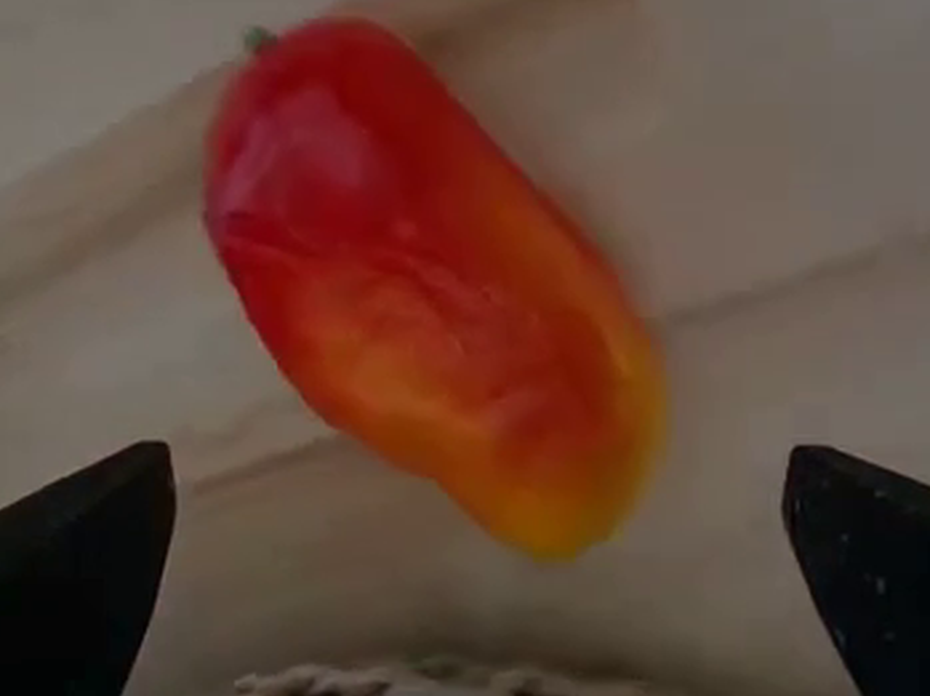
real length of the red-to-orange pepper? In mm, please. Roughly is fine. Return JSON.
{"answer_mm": 112}
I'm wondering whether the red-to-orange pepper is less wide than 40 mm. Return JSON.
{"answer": false}
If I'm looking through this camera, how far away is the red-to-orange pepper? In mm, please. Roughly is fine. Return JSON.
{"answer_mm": 150}
